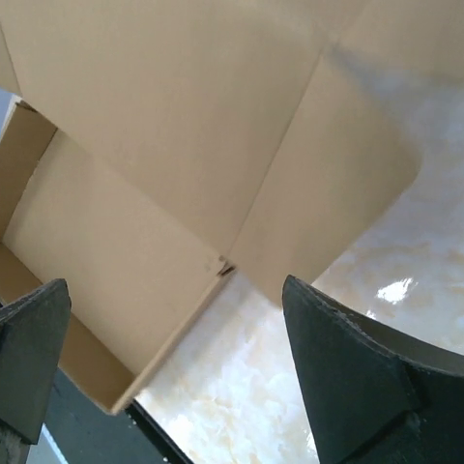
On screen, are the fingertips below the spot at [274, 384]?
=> No.
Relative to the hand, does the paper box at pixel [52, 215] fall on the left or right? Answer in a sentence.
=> In the photo, the paper box at pixel [52, 215] is found to the left of the gripper.
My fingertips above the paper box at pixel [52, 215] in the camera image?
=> No.
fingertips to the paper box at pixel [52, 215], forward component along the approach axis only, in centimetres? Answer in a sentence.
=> The gripper's remaining advance to be level with the paper box at pixel [52, 215] is 21.2 cm.
